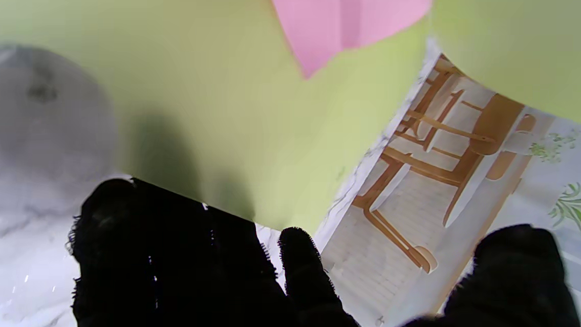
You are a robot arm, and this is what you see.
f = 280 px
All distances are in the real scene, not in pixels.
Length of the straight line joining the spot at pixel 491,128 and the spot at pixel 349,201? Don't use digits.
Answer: thirty-six centimetres
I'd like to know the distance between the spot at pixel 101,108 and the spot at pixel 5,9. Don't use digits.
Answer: four centimetres
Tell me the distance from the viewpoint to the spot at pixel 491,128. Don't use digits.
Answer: fifty-seven centimetres
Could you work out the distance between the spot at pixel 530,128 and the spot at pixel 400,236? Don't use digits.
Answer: thirty-one centimetres
